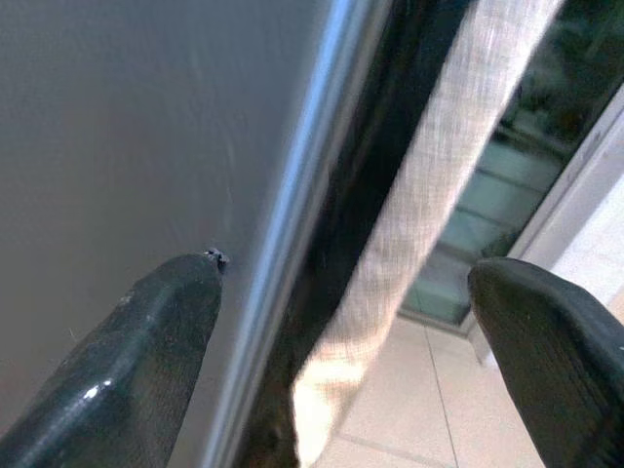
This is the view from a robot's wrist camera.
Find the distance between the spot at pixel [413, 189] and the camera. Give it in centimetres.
The image puts the spot at pixel [413, 189] at a depth of 10.1 centimetres.
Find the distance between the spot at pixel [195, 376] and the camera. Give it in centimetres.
The image puts the spot at pixel [195, 376] at a depth of 8.4 centimetres.
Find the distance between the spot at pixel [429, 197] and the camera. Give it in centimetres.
The image puts the spot at pixel [429, 197] at a depth of 10.1 centimetres.
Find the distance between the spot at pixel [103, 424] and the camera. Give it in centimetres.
The image puts the spot at pixel [103, 424] at a depth of 5.5 centimetres.
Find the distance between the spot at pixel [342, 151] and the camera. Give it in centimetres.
The image puts the spot at pixel [342, 151] at a depth of 10.4 centimetres.
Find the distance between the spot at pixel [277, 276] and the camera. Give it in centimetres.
The image puts the spot at pixel [277, 276] at a depth of 12.2 centimetres.
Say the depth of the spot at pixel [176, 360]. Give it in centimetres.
The depth of the spot at pixel [176, 360] is 7.2 centimetres.
